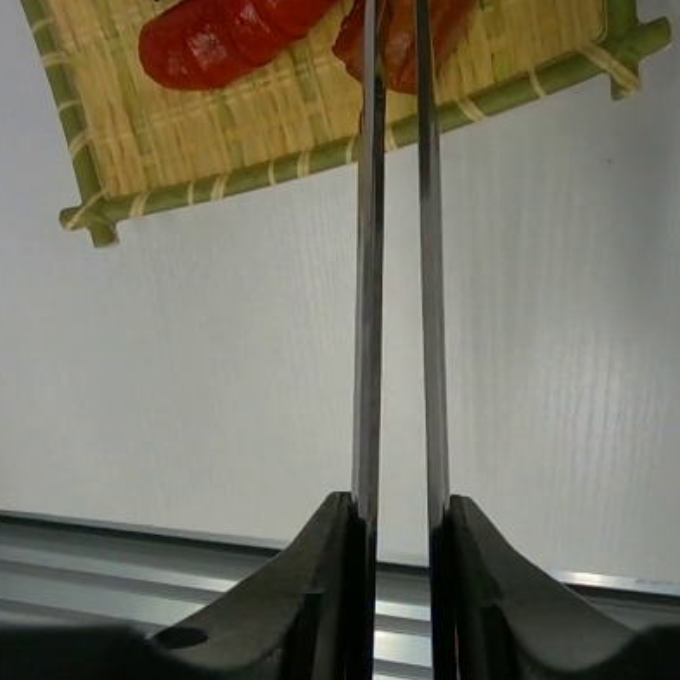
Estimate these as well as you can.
How far is the fingertip position from the food seen at (205, 42) in metres? No need to be exact.

About 0.17 m.

